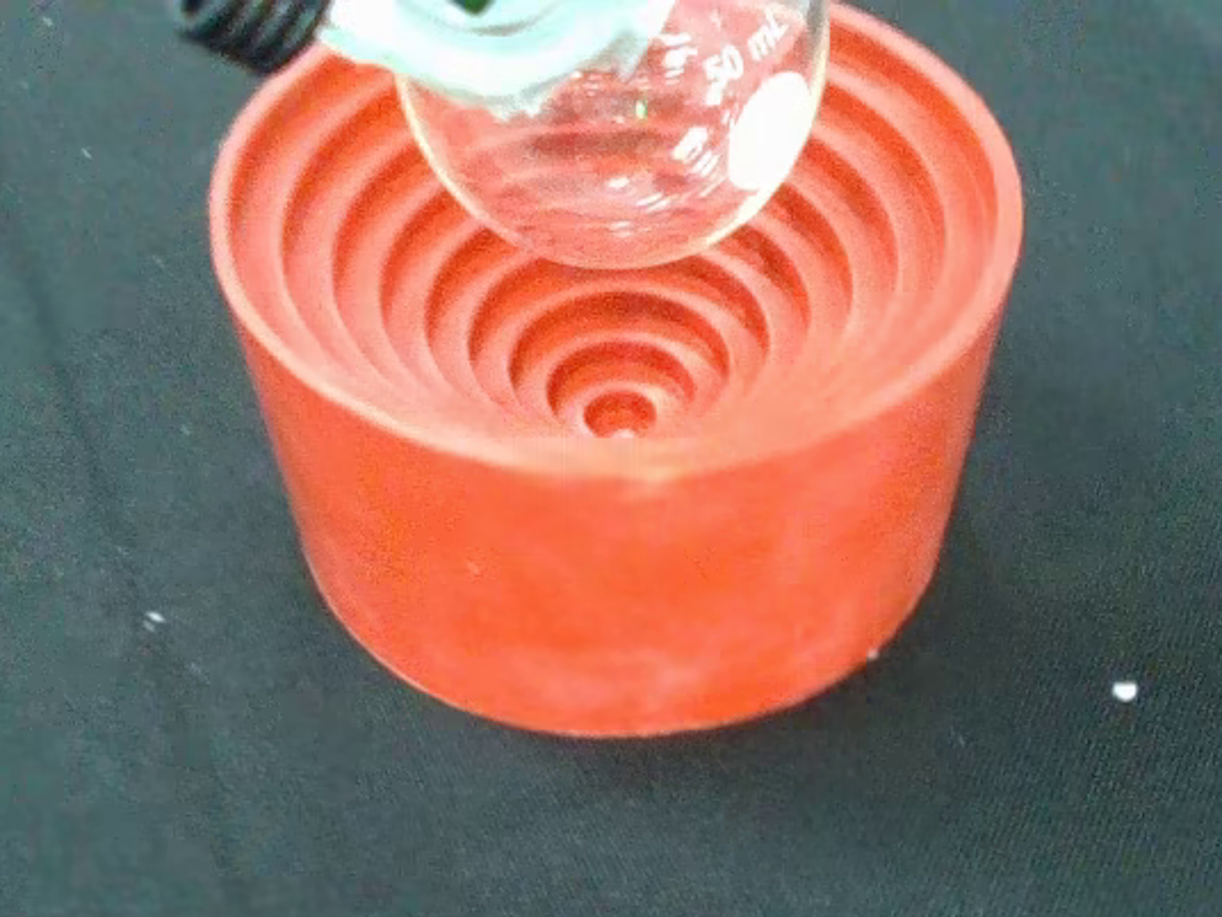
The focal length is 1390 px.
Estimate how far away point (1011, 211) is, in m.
0.161
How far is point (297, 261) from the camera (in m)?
0.164
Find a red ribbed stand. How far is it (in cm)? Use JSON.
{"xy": [625, 455], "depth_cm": 13.7}
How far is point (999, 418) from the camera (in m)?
0.207
